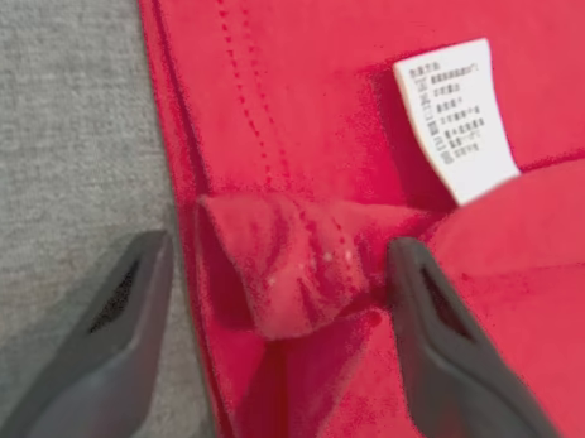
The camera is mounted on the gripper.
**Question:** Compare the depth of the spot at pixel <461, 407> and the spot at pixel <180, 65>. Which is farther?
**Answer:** the spot at pixel <180, 65>

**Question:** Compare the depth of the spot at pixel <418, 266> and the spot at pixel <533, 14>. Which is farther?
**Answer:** the spot at pixel <533, 14>

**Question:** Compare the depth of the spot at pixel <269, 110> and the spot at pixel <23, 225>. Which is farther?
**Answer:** the spot at pixel <269, 110>

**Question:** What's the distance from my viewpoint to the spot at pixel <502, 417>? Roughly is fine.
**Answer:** 74 millimetres

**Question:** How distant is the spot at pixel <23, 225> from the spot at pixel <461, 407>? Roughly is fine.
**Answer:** 69 millimetres

